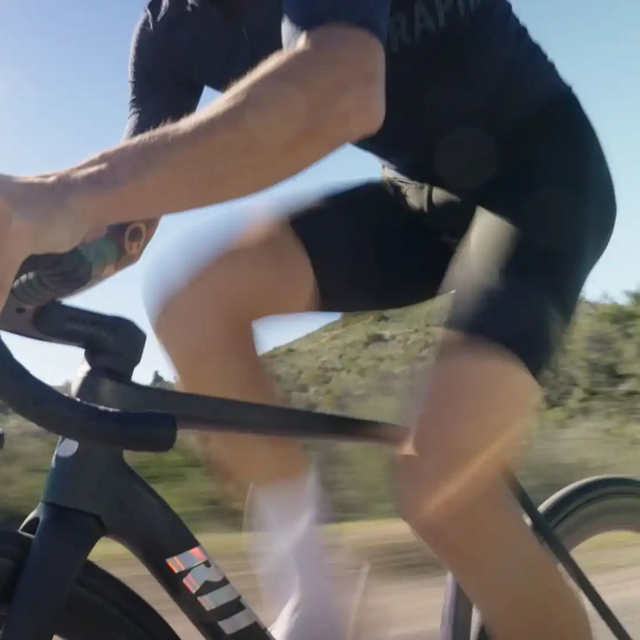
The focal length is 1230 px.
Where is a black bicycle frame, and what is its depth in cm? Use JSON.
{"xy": [155, 534], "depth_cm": 111.3}
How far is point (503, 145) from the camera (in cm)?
140.2
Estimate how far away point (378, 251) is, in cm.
156.2
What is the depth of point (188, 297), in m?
1.45
